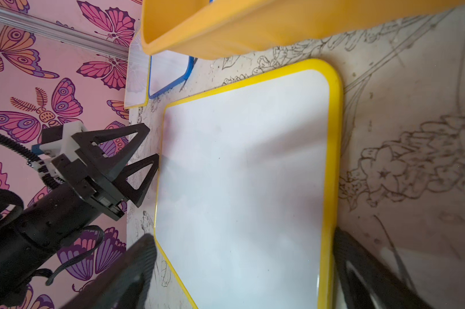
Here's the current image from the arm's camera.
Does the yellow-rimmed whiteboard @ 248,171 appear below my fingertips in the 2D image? No.
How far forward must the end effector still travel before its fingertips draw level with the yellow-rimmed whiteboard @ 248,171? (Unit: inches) 2.6 inches in the pointing direction.
